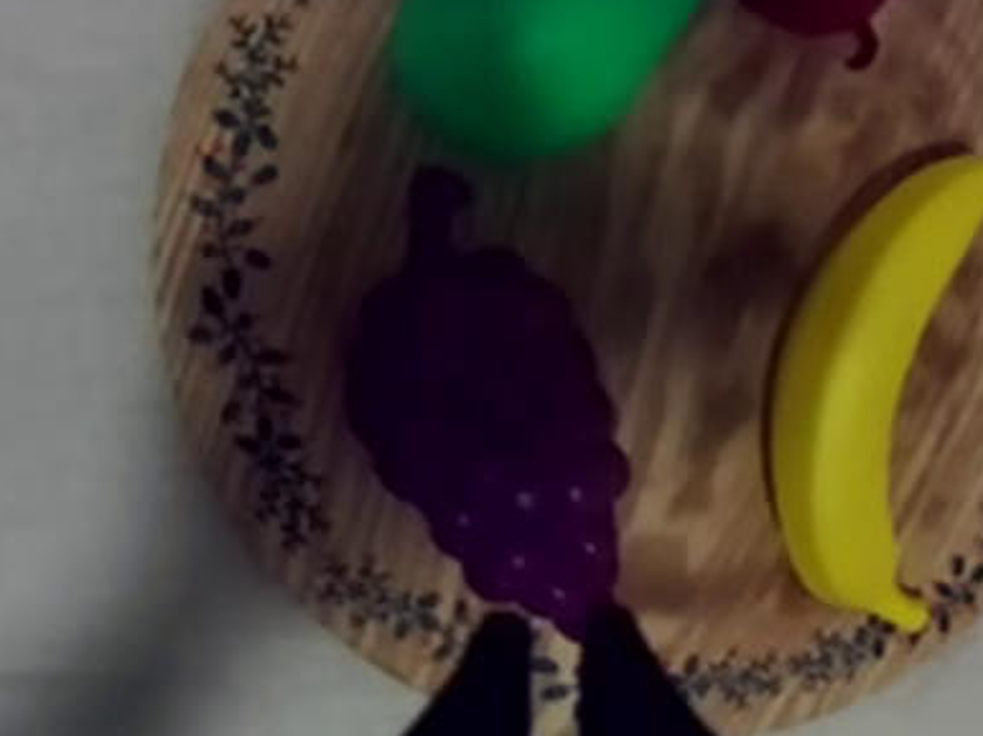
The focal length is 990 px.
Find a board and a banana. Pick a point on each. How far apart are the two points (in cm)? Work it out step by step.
Board: pixel (681, 222), depth ~ 27.5 cm
Banana: pixel (872, 299), depth ~ 25.2 cm
Difference across the image ~ 5.4 cm
Depth difference = 27.5 - 25.2 = 2.3 cm
Total distance = sqrt(difference across the image**2 + depth difference**2) = sqrt(5.4**2 + 2.3**2) = 5.9 cm
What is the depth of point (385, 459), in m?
0.25
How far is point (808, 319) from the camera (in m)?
0.27
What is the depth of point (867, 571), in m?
0.28
